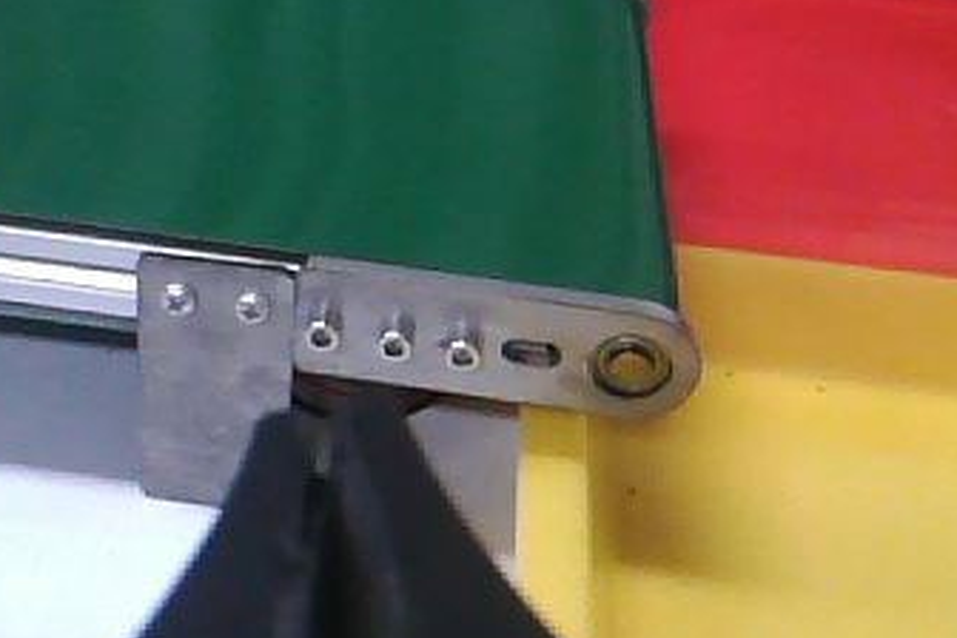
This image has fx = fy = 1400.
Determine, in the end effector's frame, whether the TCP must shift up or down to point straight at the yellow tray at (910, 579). down
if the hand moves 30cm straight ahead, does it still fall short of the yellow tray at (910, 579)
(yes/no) No
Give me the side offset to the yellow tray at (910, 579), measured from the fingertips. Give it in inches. 5.0 to the right
